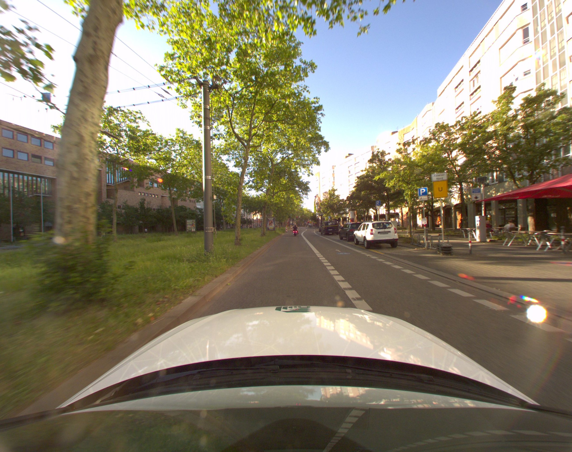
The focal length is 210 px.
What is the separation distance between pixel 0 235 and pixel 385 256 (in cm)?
5955

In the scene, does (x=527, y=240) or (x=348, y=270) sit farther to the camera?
(x=527, y=240)

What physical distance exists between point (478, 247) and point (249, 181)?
1135 inches

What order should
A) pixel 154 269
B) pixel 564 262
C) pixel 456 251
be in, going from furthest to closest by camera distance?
pixel 456 251
pixel 564 262
pixel 154 269

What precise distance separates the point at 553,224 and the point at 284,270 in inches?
1061

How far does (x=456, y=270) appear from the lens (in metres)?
6.44

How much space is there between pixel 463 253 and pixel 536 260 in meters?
2.06

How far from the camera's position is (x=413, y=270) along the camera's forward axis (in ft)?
22.1

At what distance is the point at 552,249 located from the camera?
30.1ft

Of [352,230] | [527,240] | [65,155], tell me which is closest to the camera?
[65,155]

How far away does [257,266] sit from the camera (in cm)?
794

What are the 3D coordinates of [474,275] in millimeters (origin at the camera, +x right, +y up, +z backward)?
(4993, -1354, -5790)

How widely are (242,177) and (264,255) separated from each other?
5.36m

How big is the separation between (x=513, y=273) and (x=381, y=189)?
1518cm

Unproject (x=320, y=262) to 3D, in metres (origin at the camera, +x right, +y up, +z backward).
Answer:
(1.22, -1.46, -8.44)

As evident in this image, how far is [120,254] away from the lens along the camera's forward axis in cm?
1141

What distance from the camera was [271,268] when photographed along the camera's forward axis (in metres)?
7.51

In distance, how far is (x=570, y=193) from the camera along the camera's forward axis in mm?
11478

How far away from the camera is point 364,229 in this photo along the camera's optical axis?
43.2 ft

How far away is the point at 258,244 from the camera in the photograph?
13.5m

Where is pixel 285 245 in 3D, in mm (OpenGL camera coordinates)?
(-295, -1488, -15264)

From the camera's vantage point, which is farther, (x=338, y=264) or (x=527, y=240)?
(x=527, y=240)

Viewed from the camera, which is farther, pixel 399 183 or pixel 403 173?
pixel 399 183
